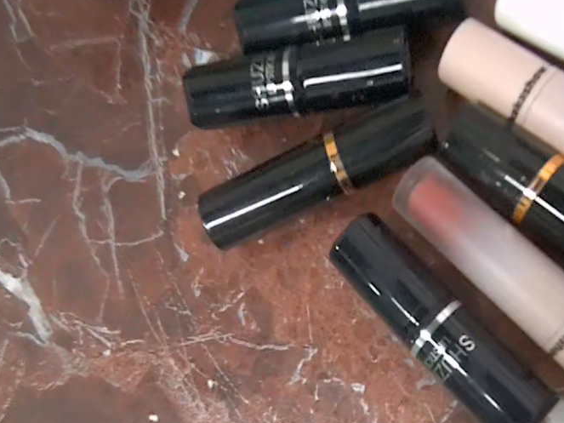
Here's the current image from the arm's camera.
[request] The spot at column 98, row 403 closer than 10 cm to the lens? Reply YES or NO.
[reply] NO
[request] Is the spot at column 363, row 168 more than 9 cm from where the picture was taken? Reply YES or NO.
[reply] YES
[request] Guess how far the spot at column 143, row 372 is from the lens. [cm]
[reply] 21.1 cm or so.
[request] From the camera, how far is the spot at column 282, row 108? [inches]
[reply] 7.8 in or so.
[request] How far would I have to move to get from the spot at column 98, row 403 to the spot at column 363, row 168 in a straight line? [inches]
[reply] About 5.0 in, straight-line.
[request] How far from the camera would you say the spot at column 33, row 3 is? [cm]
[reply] Its depth is about 27.3 cm.
